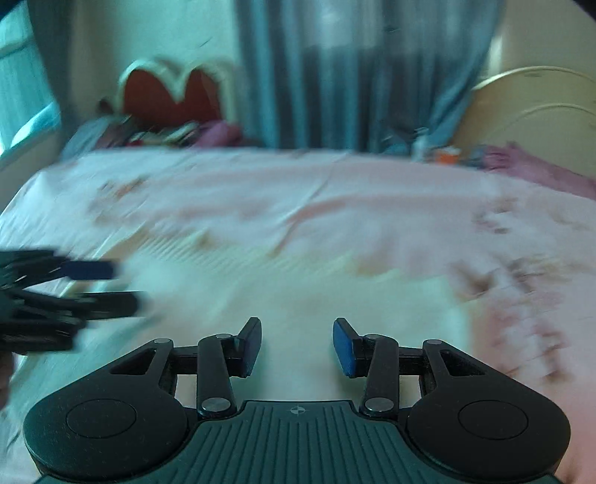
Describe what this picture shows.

A black two-jawed gripper is in front of a bed with a pale floral sheet and a whitish cloth lying on it, with another gripper at the left and blue-grey curtains behind.

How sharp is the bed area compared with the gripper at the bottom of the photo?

The bed is blurry; the gripper is sharper.

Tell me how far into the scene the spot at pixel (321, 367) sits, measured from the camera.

0.162 m

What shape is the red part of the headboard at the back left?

It is shaped like a heart, with two rounded lobes at the top.

